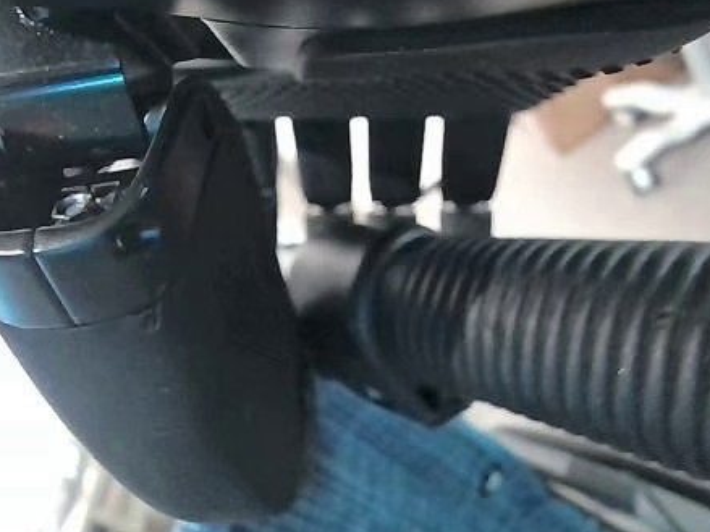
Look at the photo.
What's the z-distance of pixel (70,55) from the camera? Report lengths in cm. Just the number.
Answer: 5.2
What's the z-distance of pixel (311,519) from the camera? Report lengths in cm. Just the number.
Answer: 17.7
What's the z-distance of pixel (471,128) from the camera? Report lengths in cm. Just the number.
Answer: 11.0
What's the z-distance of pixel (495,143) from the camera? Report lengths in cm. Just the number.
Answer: 11.6
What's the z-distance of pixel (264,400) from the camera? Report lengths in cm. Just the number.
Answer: 8.1
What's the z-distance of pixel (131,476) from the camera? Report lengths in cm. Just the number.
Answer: 7.5
